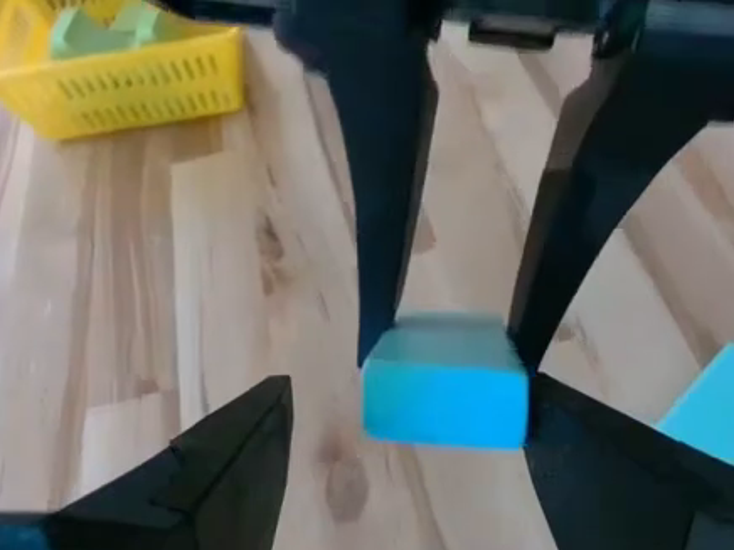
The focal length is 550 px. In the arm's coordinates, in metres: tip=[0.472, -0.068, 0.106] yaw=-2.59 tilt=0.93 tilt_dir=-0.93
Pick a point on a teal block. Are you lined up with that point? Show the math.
Teal block: pixel (445, 370)
Going straight down, the gripper lands at: (411, 403)
Error right in the picture ≈ 0.007 m
Error up in the picture ≈ -0.001 m
Picture right, in the arm's axes = (cos(yaw), sin(yaw)) = (cos(-2.59), sin(-2.59)) = (-0.852, -0.524)
Picture up, in the arm's axes = (-sin(yaw), cos(yaw)) = (0.524, -0.852)
Move = error right × picture right + error up × picture up = 0.007 × (-0.852, -0.524) + (-0.001) × (0.524, -0.852) = (-0.006, -0.003) m
Goal = tip + move = (0.472, -0.068) + (-0.006, -0.003) = (0.466, -0.071) m
Length of the move = √((-0.006)² + (-0.003)²) = 0.007 m
Lined up (within 0.02 m)? 0.007 < 0.02, so yes
